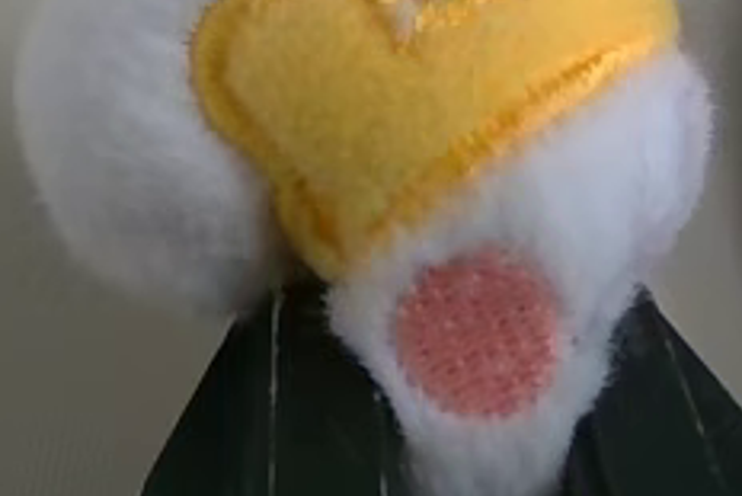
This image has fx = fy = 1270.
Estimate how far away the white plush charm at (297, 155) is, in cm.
7.7
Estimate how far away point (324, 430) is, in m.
0.07
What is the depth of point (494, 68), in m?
0.07
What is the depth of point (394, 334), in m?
0.07
